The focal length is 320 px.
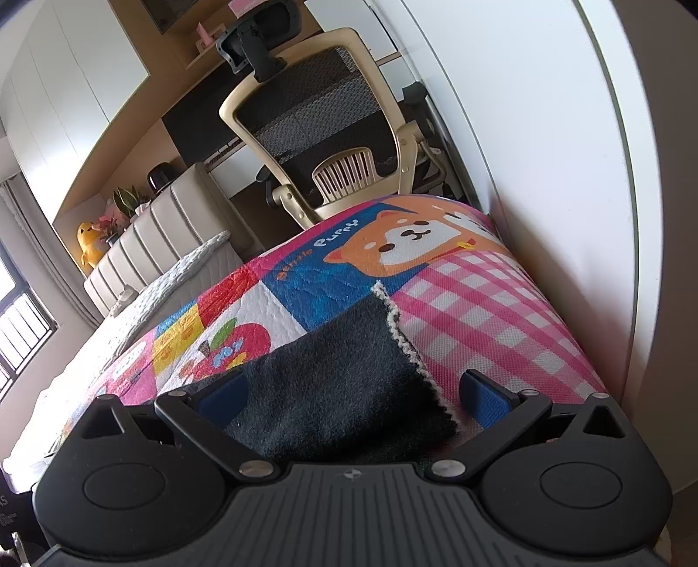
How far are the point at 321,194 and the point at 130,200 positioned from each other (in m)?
1.436

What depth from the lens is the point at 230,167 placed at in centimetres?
117.9

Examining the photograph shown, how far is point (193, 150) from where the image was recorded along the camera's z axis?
4.720 ft

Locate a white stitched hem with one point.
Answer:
(406, 345)

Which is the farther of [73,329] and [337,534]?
[73,329]

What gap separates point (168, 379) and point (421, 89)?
879mm

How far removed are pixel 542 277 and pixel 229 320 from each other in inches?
14.01

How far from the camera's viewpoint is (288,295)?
319mm

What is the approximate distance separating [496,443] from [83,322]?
121.44 inches

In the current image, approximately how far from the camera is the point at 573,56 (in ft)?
0.244

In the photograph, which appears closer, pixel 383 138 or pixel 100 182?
pixel 383 138

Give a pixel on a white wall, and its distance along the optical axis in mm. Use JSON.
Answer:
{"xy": [545, 153], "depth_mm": 166}

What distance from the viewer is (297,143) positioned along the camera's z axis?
862mm

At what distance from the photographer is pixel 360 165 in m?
0.833

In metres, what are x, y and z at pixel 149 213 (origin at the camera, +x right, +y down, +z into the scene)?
(-0.948, -0.387, 1.270)

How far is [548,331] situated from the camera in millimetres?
163

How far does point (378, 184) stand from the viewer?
837 millimetres

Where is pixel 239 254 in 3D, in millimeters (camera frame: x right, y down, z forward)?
(-477, -180, 1296)

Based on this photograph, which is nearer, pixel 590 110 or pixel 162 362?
pixel 590 110
